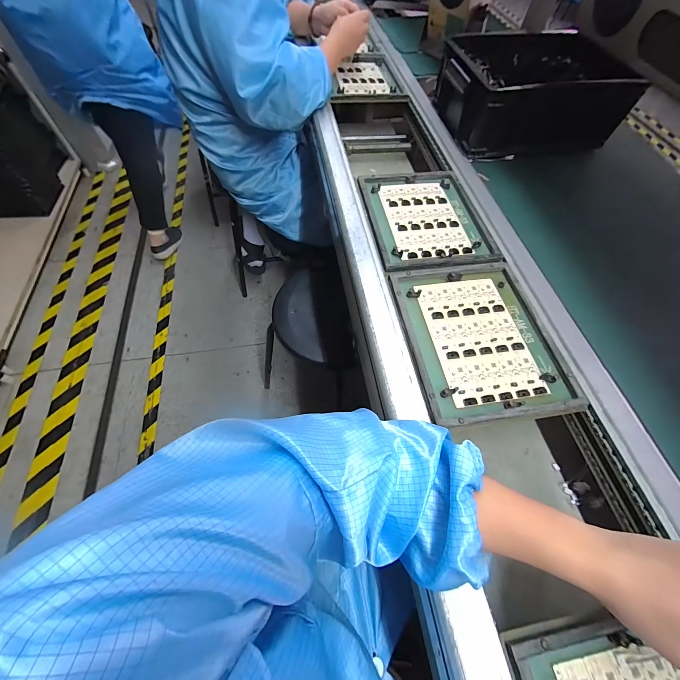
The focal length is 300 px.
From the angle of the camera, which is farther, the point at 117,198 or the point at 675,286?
the point at 117,198

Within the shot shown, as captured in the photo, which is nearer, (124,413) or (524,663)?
(524,663)

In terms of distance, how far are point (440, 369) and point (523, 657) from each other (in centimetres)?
27.2

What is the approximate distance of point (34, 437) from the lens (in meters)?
1.00

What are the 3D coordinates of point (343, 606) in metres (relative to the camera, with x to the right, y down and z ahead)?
(0.004, 0.357, 0.400)

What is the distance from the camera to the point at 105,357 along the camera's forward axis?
1.17 m

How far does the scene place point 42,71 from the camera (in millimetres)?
981

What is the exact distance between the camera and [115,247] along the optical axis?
146.0 cm

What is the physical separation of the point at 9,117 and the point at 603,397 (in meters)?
2.23

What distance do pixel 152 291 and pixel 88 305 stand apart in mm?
258

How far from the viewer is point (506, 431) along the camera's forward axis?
0.46 meters

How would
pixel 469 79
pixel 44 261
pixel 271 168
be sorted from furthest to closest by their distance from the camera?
1. pixel 44 261
2. pixel 271 168
3. pixel 469 79

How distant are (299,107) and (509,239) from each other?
1.768 ft

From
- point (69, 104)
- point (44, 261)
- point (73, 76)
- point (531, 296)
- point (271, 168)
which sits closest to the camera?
point (531, 296)

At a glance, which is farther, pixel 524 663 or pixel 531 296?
pixel 531 296

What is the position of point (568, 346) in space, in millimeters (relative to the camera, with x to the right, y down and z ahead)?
(316, 9, 411)

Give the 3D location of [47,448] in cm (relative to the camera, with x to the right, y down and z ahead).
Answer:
(-96.4, 35.7, 98.3)

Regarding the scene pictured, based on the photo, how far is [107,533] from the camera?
0.14m

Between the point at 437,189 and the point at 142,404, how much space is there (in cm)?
116.7

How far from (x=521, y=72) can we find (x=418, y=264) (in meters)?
0.52

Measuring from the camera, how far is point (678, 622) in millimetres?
201

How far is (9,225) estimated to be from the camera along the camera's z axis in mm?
1351

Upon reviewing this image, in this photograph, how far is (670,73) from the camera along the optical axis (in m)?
0.47
